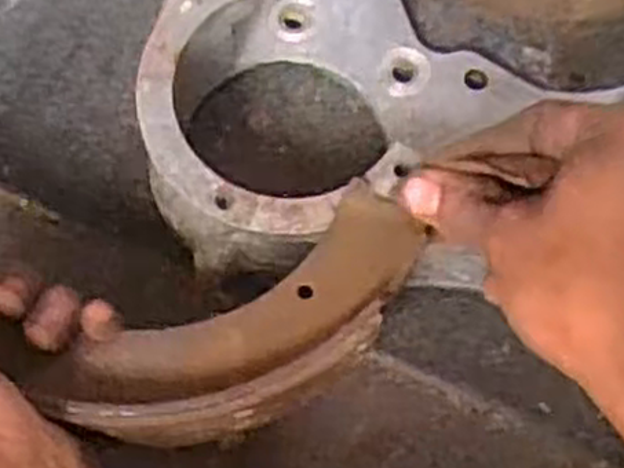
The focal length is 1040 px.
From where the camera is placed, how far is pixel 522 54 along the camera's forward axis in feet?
1.694

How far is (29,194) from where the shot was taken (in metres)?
0.475

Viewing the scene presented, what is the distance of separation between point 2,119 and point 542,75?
0.258 metres

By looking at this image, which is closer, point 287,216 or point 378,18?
point 287,216

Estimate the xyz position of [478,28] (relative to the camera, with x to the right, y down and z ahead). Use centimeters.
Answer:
(8.1, -10.0, 51.6)

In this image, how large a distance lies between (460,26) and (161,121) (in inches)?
6.89

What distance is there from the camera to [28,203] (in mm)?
474

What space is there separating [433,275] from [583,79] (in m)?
0.135

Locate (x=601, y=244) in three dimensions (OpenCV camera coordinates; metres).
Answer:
(0.086, 0.003, 0.318)

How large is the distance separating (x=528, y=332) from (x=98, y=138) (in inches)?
9.62

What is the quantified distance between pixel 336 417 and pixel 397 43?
17.9 cm

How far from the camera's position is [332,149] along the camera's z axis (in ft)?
1.601

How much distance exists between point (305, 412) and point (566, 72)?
20.7 centimetres

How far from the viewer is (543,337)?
1.049 ft

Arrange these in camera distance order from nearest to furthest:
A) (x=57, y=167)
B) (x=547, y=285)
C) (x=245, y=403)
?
1. (x=547, y=285)
2. (x=245, y=403)
3. (x=57, y=167)

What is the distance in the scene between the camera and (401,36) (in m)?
0.501

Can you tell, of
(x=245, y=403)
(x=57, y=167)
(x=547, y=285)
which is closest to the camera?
(x=547, y=285)

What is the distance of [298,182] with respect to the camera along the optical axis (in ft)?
1.568

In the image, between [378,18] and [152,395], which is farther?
[378,18]

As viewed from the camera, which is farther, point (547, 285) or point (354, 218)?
point (354, 218)

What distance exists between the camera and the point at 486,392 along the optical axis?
460 mm

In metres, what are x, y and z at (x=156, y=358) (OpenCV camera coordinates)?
(-0.056, 0.045, 0.374)

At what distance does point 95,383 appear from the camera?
0.367 metres
